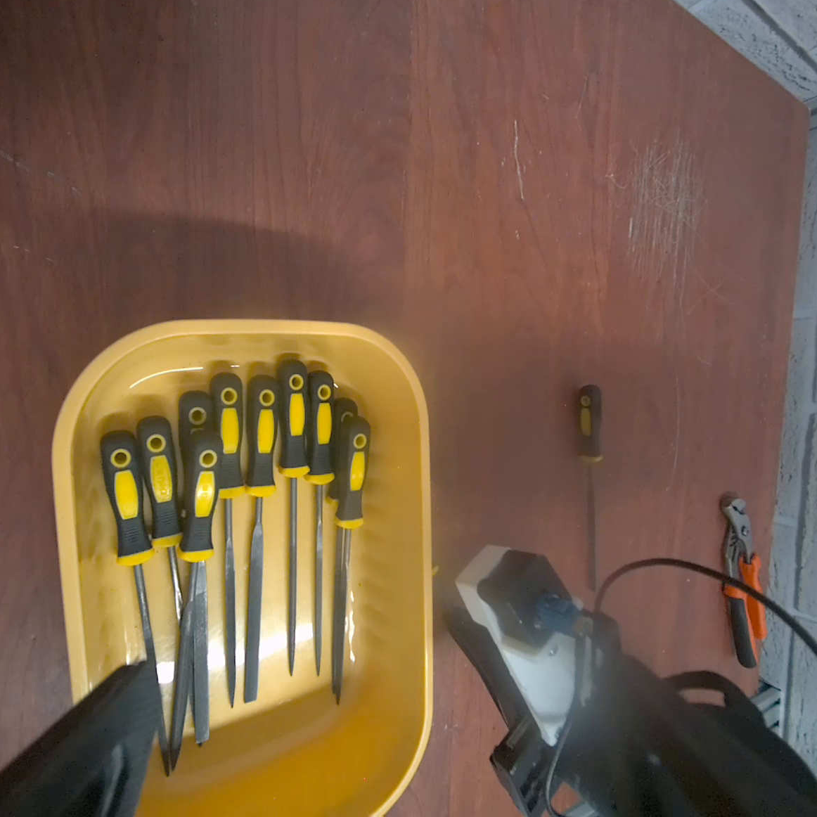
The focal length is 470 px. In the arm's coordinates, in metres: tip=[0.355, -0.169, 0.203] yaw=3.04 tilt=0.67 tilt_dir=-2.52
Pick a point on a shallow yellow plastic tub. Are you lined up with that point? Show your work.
Shallow yellow plastic tub: pixel (295, 754)
Going straight down, the gripper lands at: (216, 499)
Offset right in the image ≈ 0.043 m
Offset up in the image ≈ -0.148 m
Image right, in the arm's axes = (cos(yaw), sin(yaw)) = (cos(3.04), sin(3.04)) = (-0.995, 0.101)
Image up, in the arm's axes = (-sin(yaw), cos(yaw)) = (-0.101, -0.995)
Move = offset right × image right + offset up × image up = 0.043 × (-0.995, 0.101) + (-0.148) × (-0.101, -0.995) = (-0.028, 0.152) m
Goal = tip + move = (0.355, -0.169) + (-0.028, 0.152) = (0.327, -0.017) m
Length of the move = √((-0.028)² + 0.152²) = 0.155 m
Lined up (within 0.02 m)? 0.155 ≥ 0.02, so no
